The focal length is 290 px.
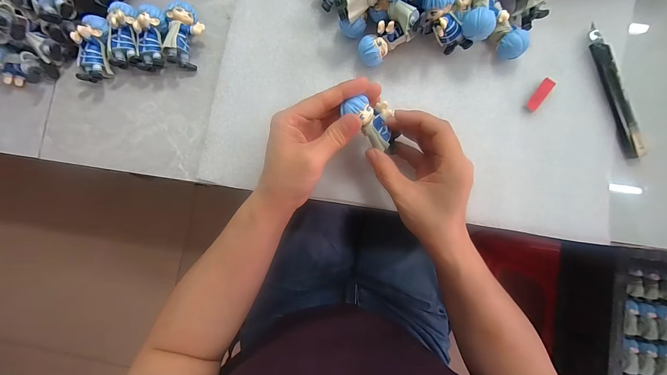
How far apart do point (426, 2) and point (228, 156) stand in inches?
9.13

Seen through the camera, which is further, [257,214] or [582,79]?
[582,79]

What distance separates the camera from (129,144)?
0.984ft

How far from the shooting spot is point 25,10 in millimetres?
278

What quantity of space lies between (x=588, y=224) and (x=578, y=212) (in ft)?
0.047

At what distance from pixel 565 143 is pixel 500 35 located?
0.128m

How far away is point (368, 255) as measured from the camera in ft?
1.579

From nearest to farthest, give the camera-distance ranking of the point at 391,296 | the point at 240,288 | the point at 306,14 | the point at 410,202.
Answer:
1. the point at 410,202
2. the point at 240,288
3. the point at 306,14
4. the point at 391,296

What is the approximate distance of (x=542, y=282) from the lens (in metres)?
0.739

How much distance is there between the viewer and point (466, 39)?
0.930ft

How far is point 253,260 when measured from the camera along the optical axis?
0.897 feet

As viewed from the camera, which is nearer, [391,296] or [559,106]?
[559,106]

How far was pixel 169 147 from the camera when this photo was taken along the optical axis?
11.78 inches

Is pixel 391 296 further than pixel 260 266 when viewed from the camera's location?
Yes

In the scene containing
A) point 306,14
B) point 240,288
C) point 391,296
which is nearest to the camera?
point 240,288

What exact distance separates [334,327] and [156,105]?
0.308 meters

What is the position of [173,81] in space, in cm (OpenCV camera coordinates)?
(-16.7, -11.1, 30.7)

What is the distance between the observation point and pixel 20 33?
0.892 feet

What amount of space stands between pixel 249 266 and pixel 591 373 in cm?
55.9

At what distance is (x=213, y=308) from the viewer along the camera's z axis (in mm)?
267

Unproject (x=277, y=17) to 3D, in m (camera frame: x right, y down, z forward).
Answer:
(-0.059, -0.178, 0.307)

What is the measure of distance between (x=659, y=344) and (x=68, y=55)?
941 millimetres

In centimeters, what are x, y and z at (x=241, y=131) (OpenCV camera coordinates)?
(-9.1, -5.5, 29.1)
